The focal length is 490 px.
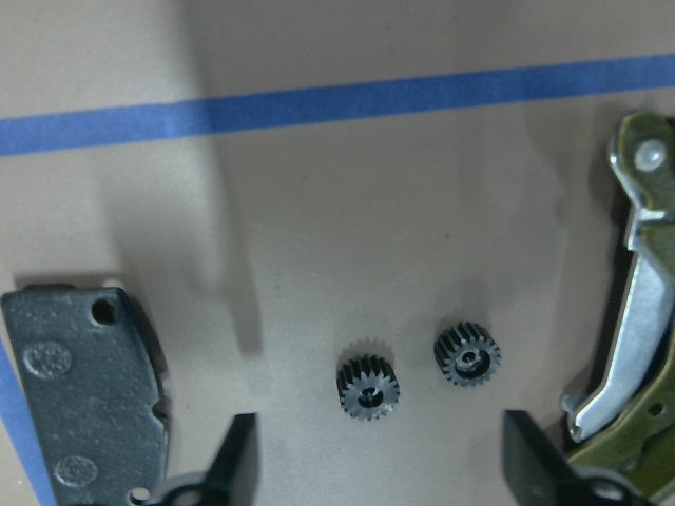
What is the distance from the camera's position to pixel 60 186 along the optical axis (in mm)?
139

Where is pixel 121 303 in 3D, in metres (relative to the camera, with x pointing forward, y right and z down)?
(0.146, -0.066, 0.015)

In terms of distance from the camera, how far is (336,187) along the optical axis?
0.150m

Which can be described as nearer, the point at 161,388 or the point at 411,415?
the point at 161,388

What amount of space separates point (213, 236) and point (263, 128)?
0.037 metres

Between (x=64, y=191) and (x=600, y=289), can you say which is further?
(x=600, y=289)

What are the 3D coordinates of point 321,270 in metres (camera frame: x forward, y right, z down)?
(0.160, -0.007, 0.006)

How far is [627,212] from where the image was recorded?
16.6 cm

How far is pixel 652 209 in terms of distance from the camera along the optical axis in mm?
151

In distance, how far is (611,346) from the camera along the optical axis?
0.618ft

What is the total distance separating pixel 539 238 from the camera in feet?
0.545

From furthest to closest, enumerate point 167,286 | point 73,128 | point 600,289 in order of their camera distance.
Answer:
1. point 600,289
2. point 167,286
3. point 73,128

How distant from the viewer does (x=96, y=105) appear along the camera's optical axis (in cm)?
13.3

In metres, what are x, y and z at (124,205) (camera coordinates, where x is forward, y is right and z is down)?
(0.144, -0.064, -0.014)

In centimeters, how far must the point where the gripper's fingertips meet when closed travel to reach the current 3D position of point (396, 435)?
3.4

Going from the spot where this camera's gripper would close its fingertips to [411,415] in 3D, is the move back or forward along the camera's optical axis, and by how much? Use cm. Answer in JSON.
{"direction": "forward", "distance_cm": 2.7}

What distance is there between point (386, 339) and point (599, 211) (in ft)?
0.278

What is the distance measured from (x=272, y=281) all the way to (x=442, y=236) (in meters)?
0.058

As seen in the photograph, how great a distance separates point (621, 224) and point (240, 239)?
129 millimetres

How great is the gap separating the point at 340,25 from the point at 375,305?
0.289 feet

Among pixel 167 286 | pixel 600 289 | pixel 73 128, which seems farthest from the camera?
pixel 600 289

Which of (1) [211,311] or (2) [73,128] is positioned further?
(1) [211,311]

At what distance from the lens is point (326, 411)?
182mm

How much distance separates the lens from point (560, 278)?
0.173 m

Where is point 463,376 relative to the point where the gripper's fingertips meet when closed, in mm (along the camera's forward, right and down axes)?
(14, 32, -14)

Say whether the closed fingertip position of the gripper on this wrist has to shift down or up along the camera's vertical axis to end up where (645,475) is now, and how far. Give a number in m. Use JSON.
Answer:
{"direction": "down", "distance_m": 0.027}
